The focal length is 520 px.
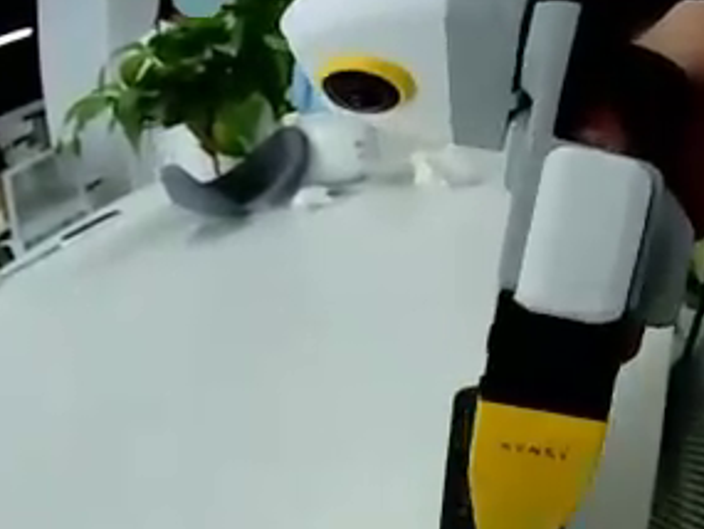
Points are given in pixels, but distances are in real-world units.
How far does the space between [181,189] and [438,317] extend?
37.1 centimetres

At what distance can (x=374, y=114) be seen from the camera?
14.7cm

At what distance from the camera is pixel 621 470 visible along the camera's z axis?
0.155m

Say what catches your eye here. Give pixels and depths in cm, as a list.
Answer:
- wide white table [117,493]: 20.5 cm
- potted plant [203,72]: 58.5 cm

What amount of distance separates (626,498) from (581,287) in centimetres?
10.5

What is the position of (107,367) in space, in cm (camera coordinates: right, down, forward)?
(-17.0, 5.3, 32.7)

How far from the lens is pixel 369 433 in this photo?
0.671ft

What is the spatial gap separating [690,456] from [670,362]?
6.6 centimetres

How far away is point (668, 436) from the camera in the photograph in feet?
0.588

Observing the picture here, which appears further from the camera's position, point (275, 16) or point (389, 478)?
point (275, 16)

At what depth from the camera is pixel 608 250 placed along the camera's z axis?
8.4 cm

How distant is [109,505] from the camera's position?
199 millimetres

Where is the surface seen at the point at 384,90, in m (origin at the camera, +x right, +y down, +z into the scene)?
(0.006, -0.047, 0.135)

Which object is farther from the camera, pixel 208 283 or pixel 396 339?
pixel 208 283

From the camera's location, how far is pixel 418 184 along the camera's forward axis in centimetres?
56.1

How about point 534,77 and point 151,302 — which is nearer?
point 534,77

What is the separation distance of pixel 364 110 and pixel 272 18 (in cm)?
52.1

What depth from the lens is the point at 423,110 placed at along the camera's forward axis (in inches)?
5.39
